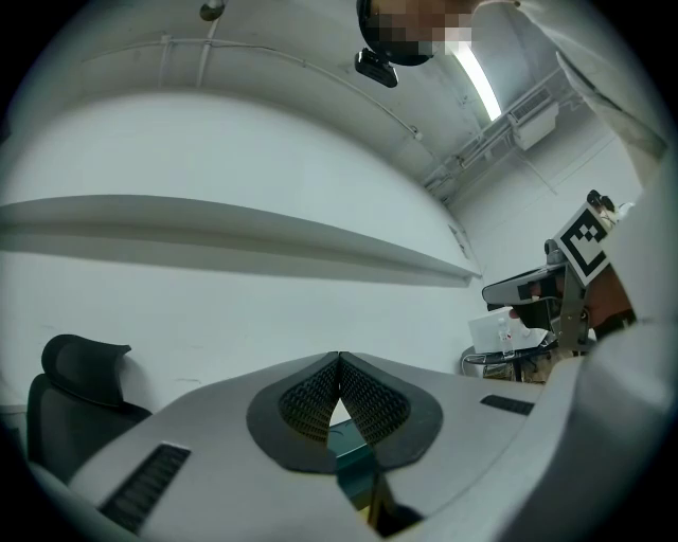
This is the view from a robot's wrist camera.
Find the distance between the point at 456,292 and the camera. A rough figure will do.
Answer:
I'd say 151 cm.
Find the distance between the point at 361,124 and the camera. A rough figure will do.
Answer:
I'd say 154 cm.
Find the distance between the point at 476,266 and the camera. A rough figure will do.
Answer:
I'd say 216 cm.
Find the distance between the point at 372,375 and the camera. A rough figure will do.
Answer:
I'd say 8 cm.
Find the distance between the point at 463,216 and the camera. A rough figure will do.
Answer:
I'd say 268 cm.
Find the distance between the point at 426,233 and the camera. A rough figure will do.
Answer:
I'd say 125 cm.
